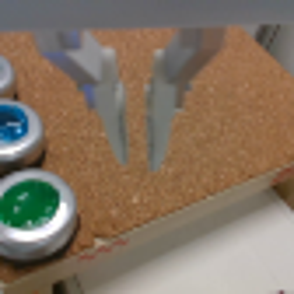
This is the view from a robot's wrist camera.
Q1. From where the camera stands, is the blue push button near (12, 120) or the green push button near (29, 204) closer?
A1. The green push button

